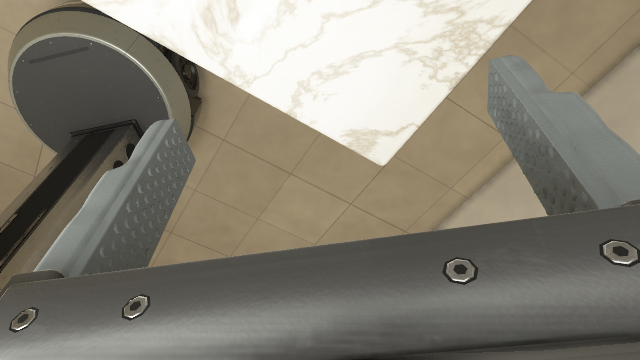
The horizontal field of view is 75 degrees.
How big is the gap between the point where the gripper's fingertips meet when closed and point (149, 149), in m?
0.06

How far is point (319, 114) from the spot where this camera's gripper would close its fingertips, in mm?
479

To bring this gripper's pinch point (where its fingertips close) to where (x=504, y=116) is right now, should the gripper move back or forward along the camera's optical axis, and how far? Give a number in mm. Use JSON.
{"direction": "back", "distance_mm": 23}

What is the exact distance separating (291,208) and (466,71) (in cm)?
131.9

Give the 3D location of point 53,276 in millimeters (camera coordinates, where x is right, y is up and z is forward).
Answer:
(-59, -22, 93)

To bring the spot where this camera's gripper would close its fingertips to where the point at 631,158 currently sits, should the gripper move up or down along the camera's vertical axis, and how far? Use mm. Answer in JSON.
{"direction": "down", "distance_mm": 19}

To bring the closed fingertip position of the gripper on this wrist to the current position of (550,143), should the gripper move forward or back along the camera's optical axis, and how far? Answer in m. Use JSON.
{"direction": "back", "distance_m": 0.054}

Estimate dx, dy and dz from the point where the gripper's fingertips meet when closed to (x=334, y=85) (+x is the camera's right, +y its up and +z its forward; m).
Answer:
(0.018, 0.112, 0.445)

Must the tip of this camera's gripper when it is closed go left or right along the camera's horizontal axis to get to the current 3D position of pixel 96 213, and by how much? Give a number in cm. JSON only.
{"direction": "left", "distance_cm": 6.4}

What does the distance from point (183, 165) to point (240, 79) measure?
1.525 ft

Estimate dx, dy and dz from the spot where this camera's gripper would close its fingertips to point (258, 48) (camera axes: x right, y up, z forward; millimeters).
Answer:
(-87, 155, 415)

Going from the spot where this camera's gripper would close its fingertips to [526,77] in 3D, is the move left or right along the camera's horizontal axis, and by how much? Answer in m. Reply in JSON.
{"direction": "right", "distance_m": 0.057}

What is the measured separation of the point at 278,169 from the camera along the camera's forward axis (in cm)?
170.0

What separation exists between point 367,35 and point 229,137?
1139 mm

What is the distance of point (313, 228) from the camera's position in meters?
1.90

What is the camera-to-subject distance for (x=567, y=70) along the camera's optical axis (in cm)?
142.1

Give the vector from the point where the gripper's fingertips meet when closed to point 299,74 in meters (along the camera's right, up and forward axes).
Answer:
(-0.032, 0.125, 0.436)

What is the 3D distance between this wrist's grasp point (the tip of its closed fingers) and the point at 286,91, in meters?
0.47

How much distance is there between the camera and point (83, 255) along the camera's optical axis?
101mm

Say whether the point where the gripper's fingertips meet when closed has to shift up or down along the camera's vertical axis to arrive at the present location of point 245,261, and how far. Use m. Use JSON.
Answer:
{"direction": "down", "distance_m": 0.037}
